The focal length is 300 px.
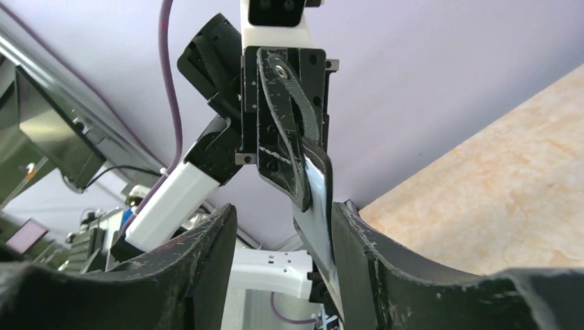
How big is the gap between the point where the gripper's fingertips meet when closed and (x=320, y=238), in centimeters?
4.6

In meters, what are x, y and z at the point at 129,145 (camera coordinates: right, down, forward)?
(-0.379, -0.051, 0.691)

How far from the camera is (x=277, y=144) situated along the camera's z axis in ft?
0.78

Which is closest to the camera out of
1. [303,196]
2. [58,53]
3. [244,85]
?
[303,196]

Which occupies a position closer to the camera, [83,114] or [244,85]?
[244,85]

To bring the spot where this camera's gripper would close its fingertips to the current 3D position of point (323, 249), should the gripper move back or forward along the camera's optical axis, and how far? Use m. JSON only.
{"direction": "forward", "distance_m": 0.033}

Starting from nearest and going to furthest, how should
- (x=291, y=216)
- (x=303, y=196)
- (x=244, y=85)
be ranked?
(x=303, y=196), (x=244, y=85), (x=291, y=216)

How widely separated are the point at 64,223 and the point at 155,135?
131.24 inches

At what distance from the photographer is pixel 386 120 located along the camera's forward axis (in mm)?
691

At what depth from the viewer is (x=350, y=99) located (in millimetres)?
668

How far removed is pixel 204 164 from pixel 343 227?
266mm

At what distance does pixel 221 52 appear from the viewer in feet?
0.95

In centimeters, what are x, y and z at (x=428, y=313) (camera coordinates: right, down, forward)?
(2.4, 2.5, 5.1)

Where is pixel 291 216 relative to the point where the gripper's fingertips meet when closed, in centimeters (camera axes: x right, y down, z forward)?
(0.2, 11.7, 67.6)

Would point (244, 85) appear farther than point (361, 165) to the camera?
No

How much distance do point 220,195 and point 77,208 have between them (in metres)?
3.30

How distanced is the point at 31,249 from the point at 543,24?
161.62 inches

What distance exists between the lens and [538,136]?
1.764ft

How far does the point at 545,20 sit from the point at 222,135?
0.69 m

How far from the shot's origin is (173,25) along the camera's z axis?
0.58 meters

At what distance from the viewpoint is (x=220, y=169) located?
35.2cm

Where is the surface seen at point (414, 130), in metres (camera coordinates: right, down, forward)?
(0.288, -0.087, 0.701)

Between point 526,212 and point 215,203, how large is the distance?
669 mm

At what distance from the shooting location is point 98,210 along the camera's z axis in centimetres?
334.1

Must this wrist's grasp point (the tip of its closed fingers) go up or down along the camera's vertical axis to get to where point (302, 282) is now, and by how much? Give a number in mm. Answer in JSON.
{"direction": "down", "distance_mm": 157}

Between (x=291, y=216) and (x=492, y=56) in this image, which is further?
(x=291, y=216)

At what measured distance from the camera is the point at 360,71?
0.64 metres
